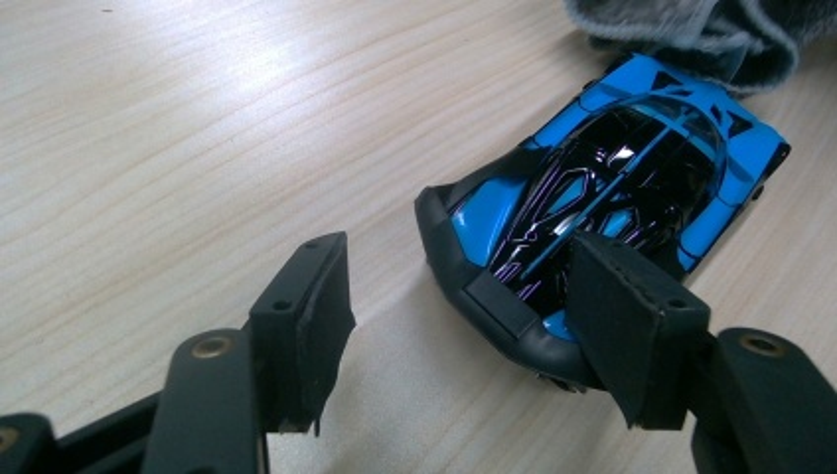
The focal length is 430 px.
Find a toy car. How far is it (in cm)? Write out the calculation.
Position in the image: (650, 162)
Edge pixels: (521, 144), (682, 278)
Size in pixels = sqrt((682 - 521)^2 + (278 - 144)^2) = 209 px
True size ≈ 6.0 cm
Distance from the camera = focal length * true size / size in pixels = 430 * 6.0 / 209 = 12.3 cm
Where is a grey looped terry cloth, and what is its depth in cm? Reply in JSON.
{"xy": [733, 40], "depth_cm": 16.1}
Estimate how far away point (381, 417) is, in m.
0.116
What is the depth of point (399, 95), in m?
0.183
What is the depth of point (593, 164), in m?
0.131
